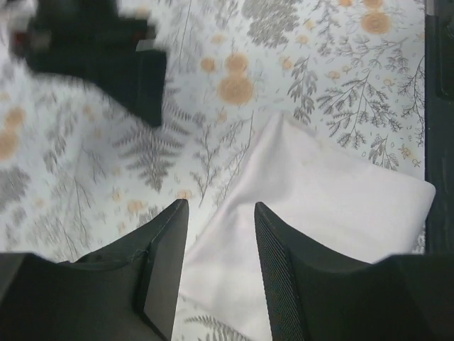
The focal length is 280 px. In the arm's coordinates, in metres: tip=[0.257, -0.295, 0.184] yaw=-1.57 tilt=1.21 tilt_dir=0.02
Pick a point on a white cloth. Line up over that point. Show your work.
White cloth: at (364, 209)
Spot straight below the gripper: (229, 239)
Offset right in the image ≈ 0.135 m
Offset up in the image ≈ 0.024 m
Image right, in the arm's axes = (cos(yaw), sin(yaw)) = (cos(-1.57), sin(-1.57)) = (0.001, -1.000)
Image up, in the arm's axes = (-sin(yaw), cos(yaw)) = (1.000, 0.001)
Move = offset right * image right + offset up * image up = 0.135 * (0.001, -1.000) + 0.024 * (1.000, 0.001) = (0.024, -0.135) m
New position = tip + move = (0.257, -0.295) + (0.024, -0.135) = (0.281, -0.430) m
Distance to move = sqrt(0.024^2 + (-0.135)^2) = 0.137 m
Lined up already (within 0.02 m)? 0.137 >= 0.02, so no
